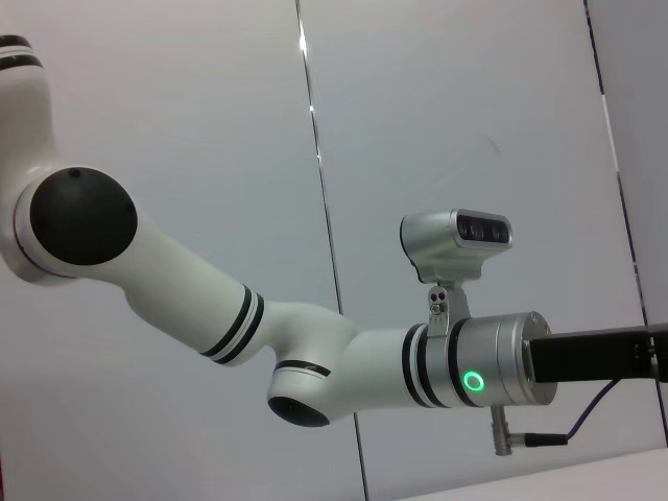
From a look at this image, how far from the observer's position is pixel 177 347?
0.76 metres

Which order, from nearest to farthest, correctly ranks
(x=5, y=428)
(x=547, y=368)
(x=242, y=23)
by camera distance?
(x=547, y=368) → (x=5, y=428) → (x=242, y=23)

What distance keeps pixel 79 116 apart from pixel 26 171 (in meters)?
0.40

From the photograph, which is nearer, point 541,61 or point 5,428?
point 5,428

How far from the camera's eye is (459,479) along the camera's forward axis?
81.7cm

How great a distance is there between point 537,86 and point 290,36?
1.140 ft

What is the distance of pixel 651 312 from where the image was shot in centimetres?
87.1

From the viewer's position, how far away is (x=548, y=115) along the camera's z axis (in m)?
0.89

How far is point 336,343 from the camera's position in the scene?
488 mm

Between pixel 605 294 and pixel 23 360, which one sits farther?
pixel 605 294

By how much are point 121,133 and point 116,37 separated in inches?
4.82

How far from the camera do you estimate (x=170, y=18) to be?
0.81 metres

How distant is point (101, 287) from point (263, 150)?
0.26 meters

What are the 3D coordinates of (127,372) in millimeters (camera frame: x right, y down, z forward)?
(-250, 141, 748)

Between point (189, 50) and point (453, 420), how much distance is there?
583 millimetres

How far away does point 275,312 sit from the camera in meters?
0.49

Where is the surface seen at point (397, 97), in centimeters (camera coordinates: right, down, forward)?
(7.6, -20.8, 85.2)

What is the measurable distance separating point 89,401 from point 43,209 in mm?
405

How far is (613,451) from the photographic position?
85.7cm

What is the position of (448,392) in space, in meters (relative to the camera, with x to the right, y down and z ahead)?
(0.072, 0.095, 0.427)

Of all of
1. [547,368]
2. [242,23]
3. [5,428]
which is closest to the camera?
[547,368]

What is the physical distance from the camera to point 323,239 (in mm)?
814
